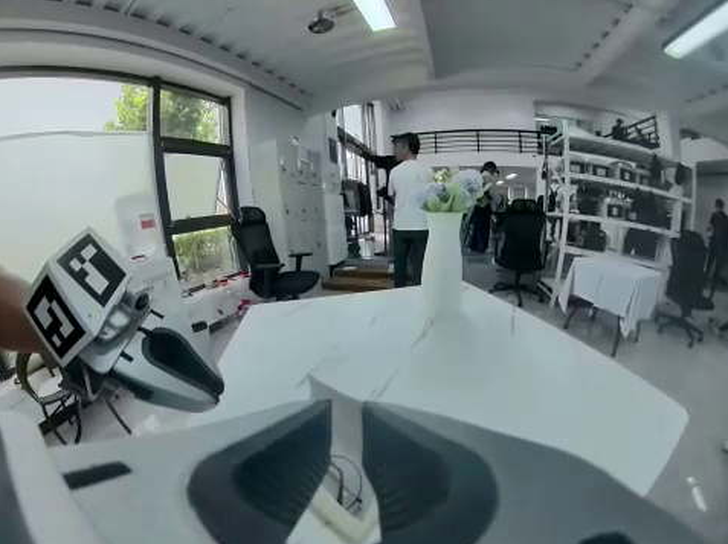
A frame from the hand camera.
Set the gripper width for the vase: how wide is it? Around 8.3 cm
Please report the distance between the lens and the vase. Around 47.7 cm
